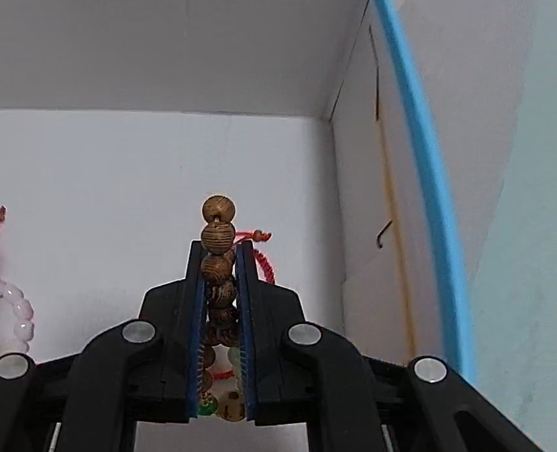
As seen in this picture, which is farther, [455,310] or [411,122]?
[411,122]

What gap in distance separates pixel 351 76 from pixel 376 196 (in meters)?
0.08

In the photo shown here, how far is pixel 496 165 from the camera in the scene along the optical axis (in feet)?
0.90

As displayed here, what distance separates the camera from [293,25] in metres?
0.19

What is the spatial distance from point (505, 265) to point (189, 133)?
0.754 ft

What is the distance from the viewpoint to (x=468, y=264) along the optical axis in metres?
0.24

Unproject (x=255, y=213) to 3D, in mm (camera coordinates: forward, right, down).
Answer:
(238, -14, -7)

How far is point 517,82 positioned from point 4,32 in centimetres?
42.4

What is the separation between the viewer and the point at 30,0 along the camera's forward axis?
16.1 cm

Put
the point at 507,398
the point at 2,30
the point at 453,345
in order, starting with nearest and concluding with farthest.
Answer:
the point at 453,345 < the point at 2,30 < the point at 507,398

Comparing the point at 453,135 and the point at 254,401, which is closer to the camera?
the point at 254,401

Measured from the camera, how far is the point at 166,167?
242 millimetres

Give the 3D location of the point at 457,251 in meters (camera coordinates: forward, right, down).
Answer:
(0.117, 0.056, 0.010)

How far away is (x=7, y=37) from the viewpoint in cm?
18.2

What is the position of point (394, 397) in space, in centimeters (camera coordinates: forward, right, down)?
(7.1, 2.3, 3.3)

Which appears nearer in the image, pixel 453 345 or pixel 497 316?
pixel 453 345

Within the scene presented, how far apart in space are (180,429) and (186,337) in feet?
0.46

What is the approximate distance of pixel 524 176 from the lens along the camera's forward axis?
27.5 centimetres

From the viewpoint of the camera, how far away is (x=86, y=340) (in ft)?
0.65

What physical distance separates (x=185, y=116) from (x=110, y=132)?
5.2cm

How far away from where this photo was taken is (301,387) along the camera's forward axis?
71 millimetres

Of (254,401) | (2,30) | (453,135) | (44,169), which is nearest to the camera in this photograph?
(254,401)

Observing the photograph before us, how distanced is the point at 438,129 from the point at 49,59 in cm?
27.5
